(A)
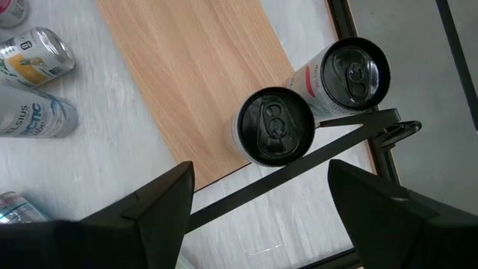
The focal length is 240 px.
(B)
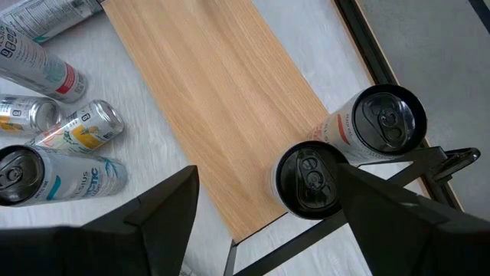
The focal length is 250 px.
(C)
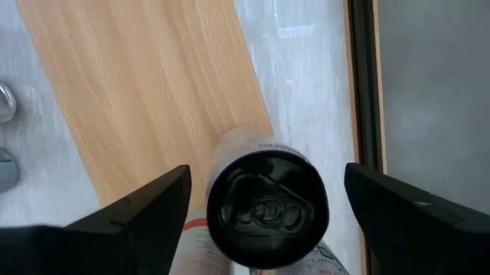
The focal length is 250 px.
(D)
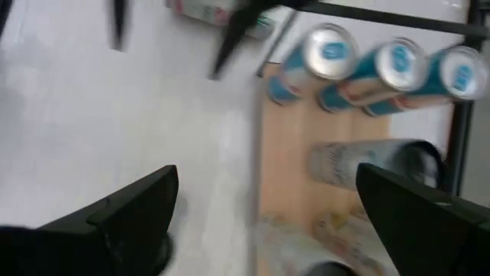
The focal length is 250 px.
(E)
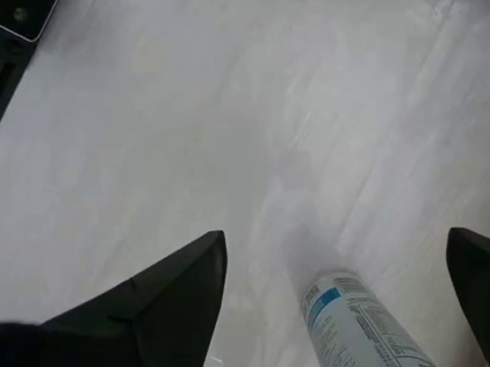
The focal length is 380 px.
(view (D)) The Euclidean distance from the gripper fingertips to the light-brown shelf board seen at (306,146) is 253 millimeters.
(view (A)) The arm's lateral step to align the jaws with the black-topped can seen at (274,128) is 15 millimeters right.
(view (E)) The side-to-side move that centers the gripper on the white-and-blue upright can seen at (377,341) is 33 millimeters right.
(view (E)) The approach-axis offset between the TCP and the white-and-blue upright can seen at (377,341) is 69 millimeters.
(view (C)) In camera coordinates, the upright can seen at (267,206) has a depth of 103 millimeters.
